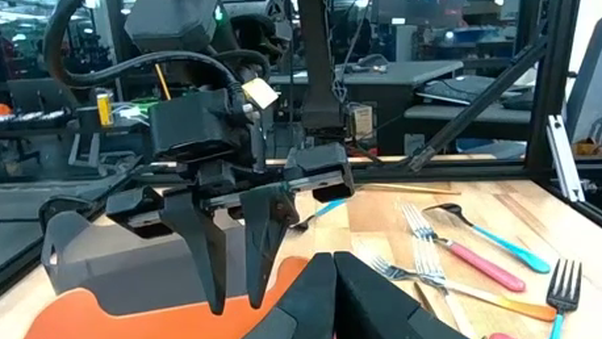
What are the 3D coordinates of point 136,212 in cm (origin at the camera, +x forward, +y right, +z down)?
(31.1, -12.3, 3.2)

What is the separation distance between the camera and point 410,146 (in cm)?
114.9

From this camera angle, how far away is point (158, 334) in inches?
12.61

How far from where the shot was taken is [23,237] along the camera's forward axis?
288.1 cm

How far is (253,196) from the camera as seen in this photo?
0.29 meters

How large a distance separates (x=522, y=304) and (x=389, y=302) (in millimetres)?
397

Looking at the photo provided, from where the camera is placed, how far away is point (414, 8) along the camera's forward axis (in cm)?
117.1

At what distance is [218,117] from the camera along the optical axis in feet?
0.89

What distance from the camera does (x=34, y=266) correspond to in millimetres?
497

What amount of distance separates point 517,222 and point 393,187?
20.8 centimetres

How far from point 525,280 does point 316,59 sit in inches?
16.69

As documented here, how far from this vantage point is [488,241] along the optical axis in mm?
534

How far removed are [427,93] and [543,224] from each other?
0.64 m

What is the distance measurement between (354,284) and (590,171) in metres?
0.82

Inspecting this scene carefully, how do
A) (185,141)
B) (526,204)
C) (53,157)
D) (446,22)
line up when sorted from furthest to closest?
(53,157) → (446,22) → (526,204) → (185,141)

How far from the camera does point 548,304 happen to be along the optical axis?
1.320 feet

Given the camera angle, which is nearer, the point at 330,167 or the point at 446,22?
the point at 330,167

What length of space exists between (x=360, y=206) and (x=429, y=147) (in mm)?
192

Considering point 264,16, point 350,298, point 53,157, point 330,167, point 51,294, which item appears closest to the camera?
point 350,298

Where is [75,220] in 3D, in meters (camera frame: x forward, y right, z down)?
(0.454, -0.247, 0.055)

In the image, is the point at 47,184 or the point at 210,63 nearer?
the point at 210,63

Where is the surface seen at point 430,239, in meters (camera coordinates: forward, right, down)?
(0.540, 0.164, 0.090)
